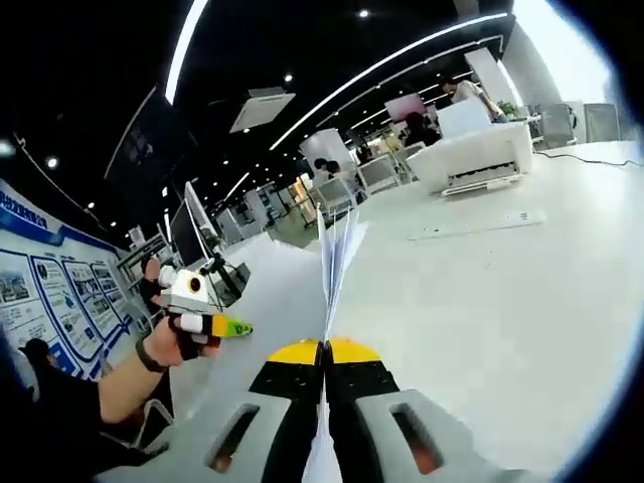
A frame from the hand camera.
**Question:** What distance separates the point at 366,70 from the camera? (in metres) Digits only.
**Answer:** 2.99

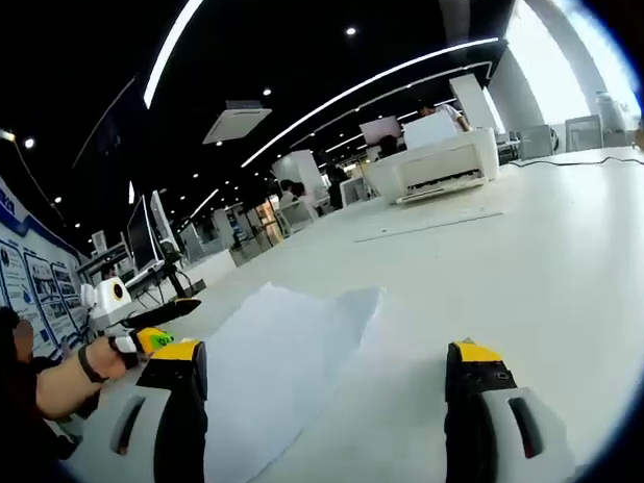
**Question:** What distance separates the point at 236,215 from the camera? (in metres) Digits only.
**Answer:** 5.01

